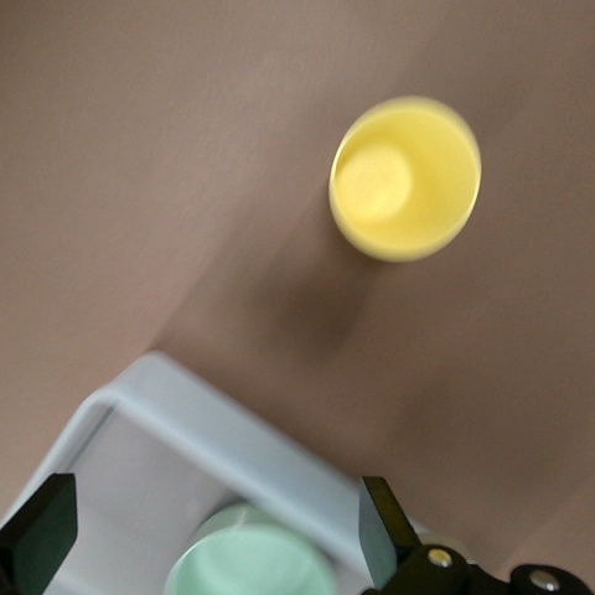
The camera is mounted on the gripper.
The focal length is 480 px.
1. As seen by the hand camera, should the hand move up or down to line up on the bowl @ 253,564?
Down
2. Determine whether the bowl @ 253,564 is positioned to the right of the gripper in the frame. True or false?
True
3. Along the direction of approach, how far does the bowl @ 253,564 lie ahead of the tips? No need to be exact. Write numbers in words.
Nine inches
